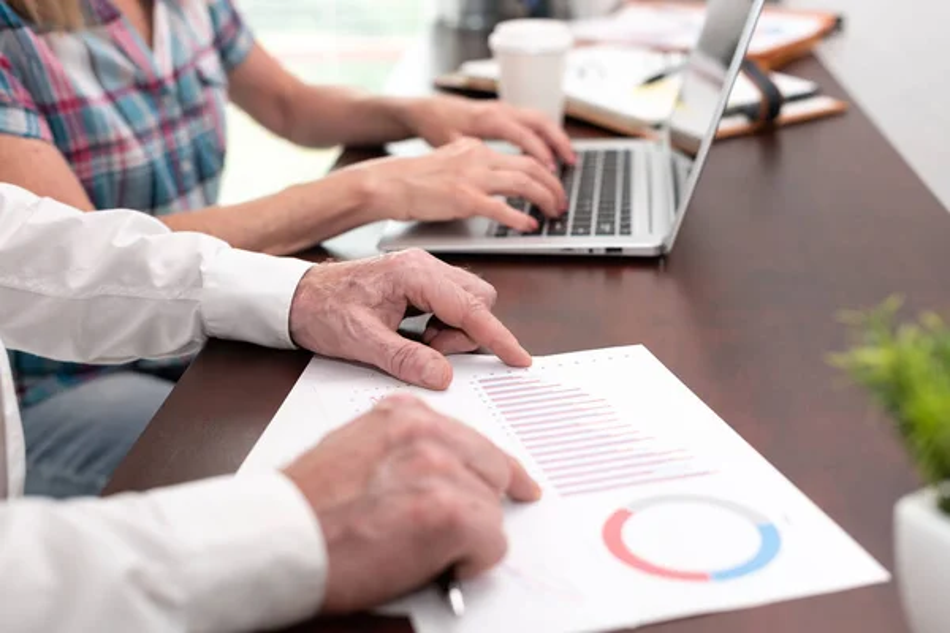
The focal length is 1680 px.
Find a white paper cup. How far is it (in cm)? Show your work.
Location: (532, 64)
Edge pixels: (523, 19), (556, 122)
Size in the image = sqrt((556 - 523)^2 + (122 - 19)^2) = 108 px
Physical size: about 11.6 cm
Distance from the camera = focal length * physical size / size in the image = 1680 * 11.6 / 108 = 180.4 cm
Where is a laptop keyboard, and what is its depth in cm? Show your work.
Location: (588, 198)
Edge pixels: (496, 236), (632, 171)
Size in the image = sqrt((632 - 496)^2 + (236 - 171)^2) = 151 px
Physical size: about 14.3 cm
Distance from the camera = focal length * physical size / size in the image = 1680 * 14.3 / 151 = 159.1 cm
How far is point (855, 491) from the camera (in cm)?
112.6
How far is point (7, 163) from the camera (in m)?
1.489
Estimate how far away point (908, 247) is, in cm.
146.3
